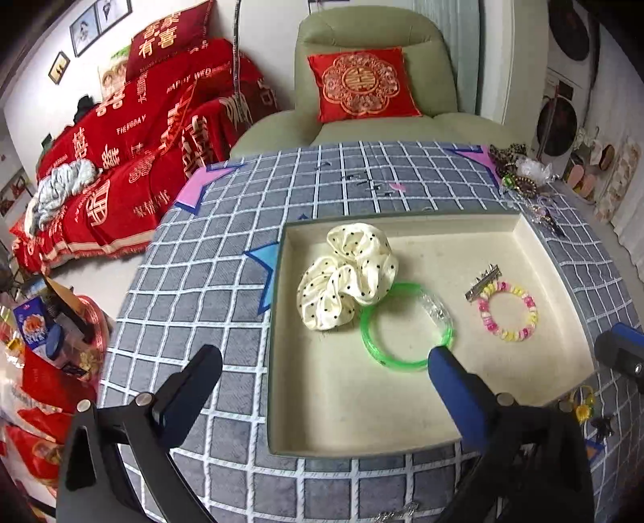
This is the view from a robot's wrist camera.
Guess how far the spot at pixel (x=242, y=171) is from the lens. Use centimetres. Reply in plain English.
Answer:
The distance between the lens and the spot at pixel (x=242, y=171) is 41.5 centimeters.
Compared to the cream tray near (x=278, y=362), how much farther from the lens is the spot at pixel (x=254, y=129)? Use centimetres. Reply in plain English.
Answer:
Subtracting the depth of the cream tray near (x=278, y=362) from that of the spot at pixel (x=254, y=129) gives 51.2 centimeters.
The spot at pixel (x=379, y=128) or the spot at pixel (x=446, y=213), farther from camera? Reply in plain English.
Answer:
Of the two, the spot at pixel (x=379, y=128) and the spot at pixel (x=446, y=213), the farther is the spot at pixel (x=379, y=128).
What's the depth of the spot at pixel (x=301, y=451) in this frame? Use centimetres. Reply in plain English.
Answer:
In camera coordinates, the spot at pixel (x=301, y=451) has a depth of 15.0 centimeters.
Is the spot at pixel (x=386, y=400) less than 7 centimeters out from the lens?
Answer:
No
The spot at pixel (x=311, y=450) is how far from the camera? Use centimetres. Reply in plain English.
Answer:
The range from the camera to the spot at pixel (x=311, y=450) is 14.9 centimeters.
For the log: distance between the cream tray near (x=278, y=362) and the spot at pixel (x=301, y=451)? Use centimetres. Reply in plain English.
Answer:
A string stretched from the cream tray near (x=278, y=362) to the spot at pixel (x=301, y=451) would measure 7.3 centimeters.
